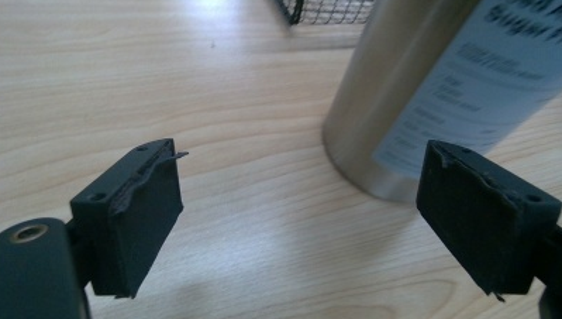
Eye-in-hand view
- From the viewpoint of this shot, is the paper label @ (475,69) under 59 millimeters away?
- No.
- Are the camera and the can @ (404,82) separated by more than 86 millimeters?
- Yes.
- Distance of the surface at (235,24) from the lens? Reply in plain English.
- Estimated at 262 millimeters.
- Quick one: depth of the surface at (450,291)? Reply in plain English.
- Looks like 156 millimeters.
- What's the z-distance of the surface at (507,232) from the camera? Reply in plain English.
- Somewhere near 69 millimeters.
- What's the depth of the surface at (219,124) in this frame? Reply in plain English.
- It's about 195 millimeters away.
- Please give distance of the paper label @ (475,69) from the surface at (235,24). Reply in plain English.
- I'd say 206 millimeters.
